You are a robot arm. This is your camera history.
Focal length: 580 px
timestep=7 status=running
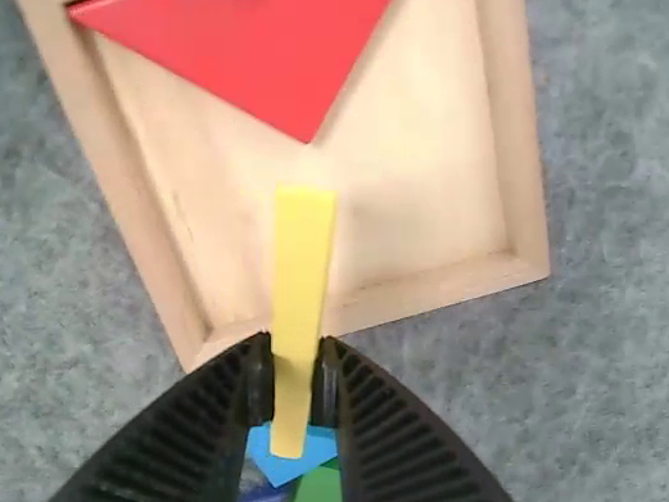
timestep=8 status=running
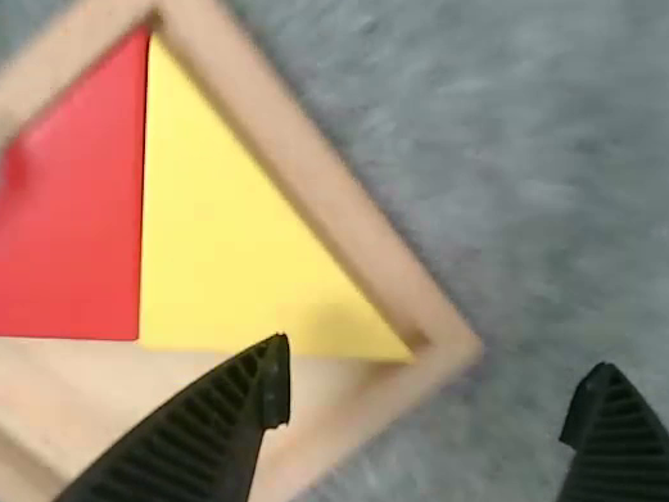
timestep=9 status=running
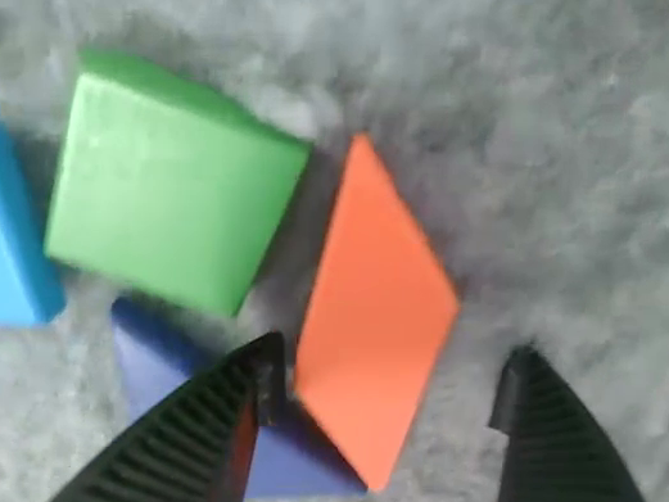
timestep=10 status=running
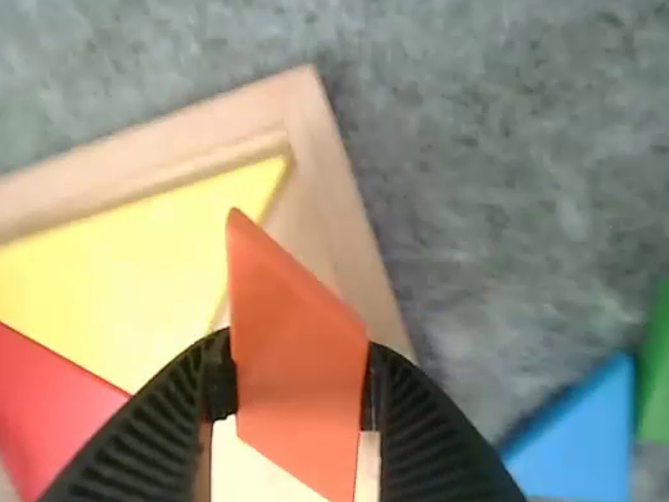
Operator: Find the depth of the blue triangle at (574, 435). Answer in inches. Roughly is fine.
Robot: Approximately 5 inches.
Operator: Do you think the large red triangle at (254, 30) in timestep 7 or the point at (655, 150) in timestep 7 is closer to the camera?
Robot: Pretty sure it's the large red triangle at (254, 30) in timestep 7.
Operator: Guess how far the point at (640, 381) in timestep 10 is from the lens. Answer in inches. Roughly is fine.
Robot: That's 5 inches.
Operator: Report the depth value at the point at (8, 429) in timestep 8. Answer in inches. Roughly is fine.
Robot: The camera is 6 inches from the point at (8, 429) in timestep 8.
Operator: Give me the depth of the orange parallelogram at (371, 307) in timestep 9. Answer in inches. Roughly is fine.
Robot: 4 inches or so.
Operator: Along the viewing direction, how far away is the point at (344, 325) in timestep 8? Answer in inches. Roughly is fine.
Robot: Roughly 6 inches.
